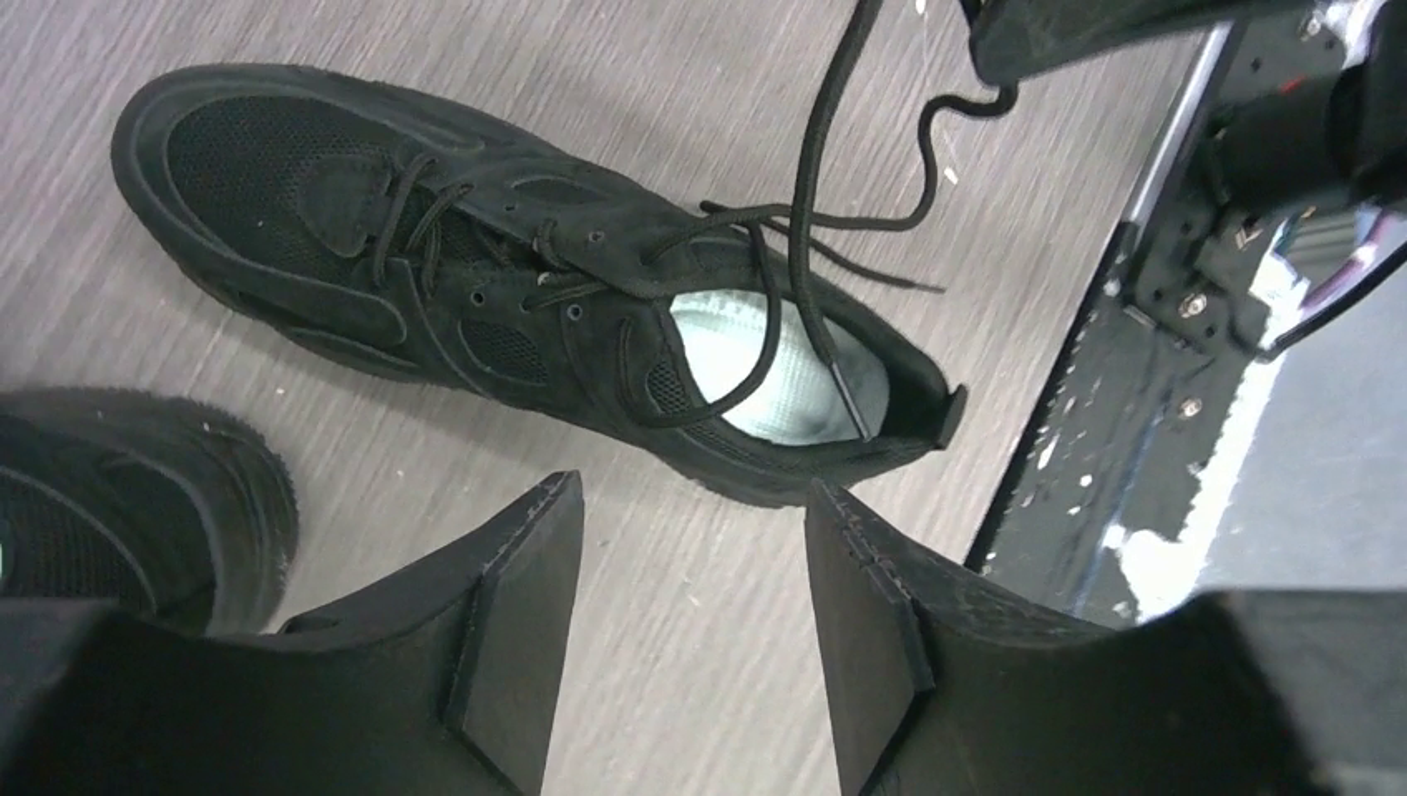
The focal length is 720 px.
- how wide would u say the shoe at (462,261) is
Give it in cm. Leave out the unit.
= 8.3
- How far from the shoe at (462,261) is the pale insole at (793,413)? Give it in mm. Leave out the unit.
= 115
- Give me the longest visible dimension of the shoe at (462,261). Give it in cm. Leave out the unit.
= 25.9
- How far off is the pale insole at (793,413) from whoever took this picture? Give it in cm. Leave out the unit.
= 23.8
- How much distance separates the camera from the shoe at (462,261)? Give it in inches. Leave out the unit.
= 8.4
